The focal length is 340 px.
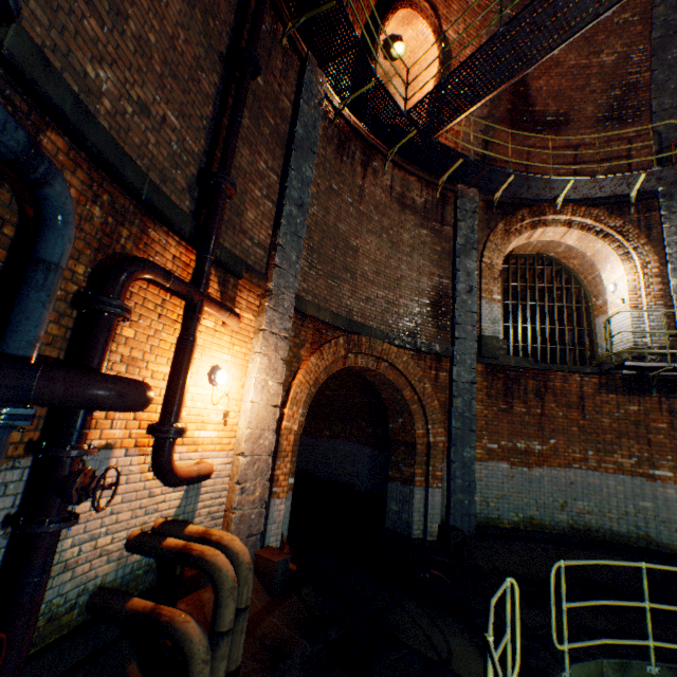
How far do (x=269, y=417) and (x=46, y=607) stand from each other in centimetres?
309

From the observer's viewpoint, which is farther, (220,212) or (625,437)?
(625,437)

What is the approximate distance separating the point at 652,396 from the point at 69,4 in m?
12.0

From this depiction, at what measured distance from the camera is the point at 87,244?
292 centimetres

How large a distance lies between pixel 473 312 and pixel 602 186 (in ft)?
16.8

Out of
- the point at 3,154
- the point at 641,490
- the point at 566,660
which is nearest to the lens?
the point at 3,154

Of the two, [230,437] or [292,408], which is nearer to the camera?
[230,437]

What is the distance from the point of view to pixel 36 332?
2168mm

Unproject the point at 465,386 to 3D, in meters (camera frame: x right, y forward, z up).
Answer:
(3.24, 8.61, -1.22)

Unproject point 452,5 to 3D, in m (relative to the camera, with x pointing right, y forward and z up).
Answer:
(3.17, 9.45, 9.28)

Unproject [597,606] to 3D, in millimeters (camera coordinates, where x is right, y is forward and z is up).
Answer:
(4674, 6117, -4846)

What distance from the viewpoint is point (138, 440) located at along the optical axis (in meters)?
3.61

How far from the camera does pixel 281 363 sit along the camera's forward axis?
226 inches

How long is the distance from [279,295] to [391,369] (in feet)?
11.8

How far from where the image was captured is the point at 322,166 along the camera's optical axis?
731cm

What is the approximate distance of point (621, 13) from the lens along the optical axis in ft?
31.2

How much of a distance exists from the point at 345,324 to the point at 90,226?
16.3 feet

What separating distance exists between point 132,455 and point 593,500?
32.5ft

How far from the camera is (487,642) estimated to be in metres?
2.61

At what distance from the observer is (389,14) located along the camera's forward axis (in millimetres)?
8578

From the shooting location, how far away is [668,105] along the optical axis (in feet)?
30.8

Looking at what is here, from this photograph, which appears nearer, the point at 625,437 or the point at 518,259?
the point at 625,437

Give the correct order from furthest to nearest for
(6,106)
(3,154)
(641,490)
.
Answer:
(641,490), (6,106), (3,154)
